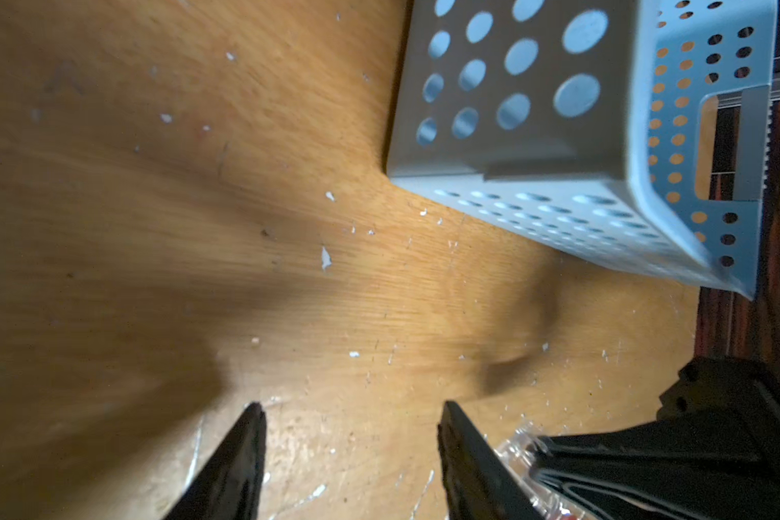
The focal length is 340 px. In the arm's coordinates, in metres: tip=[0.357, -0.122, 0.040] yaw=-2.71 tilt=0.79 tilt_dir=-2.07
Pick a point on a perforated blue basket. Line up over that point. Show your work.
Perforated blue basket: at (586, 22)
Spot straight below the gripper: (288, 377)
Offset right in the image ≈ 0.036 m
Offset up in the image ≈ 0.093 m
Image right, in the arm's axes = (cos(yaw), sin(yaw)) = (cos(-2.71), sin(-2.71)) = (-0.908, -0.418)
Image up, in the arm's axes = (-sin(yaw), cos(yaw)) = (0.418, -0.908)
Move = offset right × image right + offset up × image up = 0.036 × (-0.908, -0.418) + 0.093 × (0.418, -0.908) = (0.006, -0.099) m
Target = tip + move = (0.357, -0.122) + (0.006, -0.099) = (0.363, -0.221) m
Distance to move = √(0.006² + (-0.099)²) = 0.099 m
Lined up already (within 0.02 m)? 0.099 ≥ 0.02, so no
